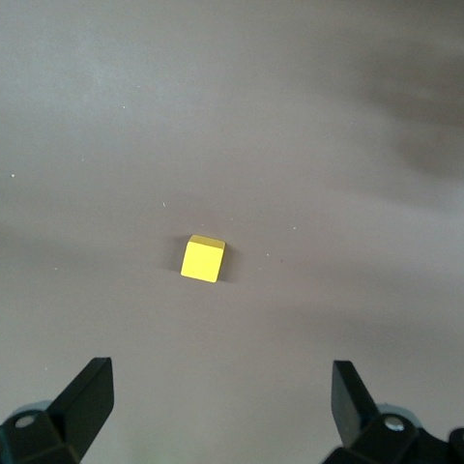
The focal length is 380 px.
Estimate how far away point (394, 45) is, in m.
0.496
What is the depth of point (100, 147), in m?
0.527
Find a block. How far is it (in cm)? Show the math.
Location: (202, 258)
Edges: (184, 254), (221, 262)
Size in the image = sqrt((221 - 184)^2 + (262 - 254)^2) = 38 px
Real size: about 5.2 cm
Depth = focal length * real size / size in the image = 380 * 5.2 / 38 = 52.0 cm
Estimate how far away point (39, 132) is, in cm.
52.5
